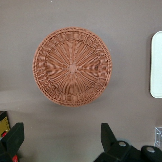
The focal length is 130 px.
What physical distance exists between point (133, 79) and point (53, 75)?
0.33 meters

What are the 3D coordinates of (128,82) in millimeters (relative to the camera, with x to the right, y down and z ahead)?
(194, 5, 553)

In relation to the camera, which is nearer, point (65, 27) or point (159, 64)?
point (65, 27)

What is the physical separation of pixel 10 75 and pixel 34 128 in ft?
0.84

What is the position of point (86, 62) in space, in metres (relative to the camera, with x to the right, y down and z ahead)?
(0.020, -0.074, 0.524)

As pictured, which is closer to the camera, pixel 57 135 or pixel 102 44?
pixel 102 44

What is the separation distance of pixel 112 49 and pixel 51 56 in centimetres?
24.5

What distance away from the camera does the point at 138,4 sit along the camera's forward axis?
503 millimetres

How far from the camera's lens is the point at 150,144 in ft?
1.99

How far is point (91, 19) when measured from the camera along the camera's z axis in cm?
50.6

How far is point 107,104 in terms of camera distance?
0.57 metres

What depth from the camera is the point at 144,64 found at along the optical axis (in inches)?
21.36

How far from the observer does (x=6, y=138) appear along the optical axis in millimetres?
110

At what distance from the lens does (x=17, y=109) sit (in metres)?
0.56

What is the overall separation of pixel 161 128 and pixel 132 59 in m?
0.33

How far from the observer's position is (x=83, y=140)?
0.59 m

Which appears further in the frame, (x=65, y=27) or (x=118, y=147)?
(x=65, y=27)
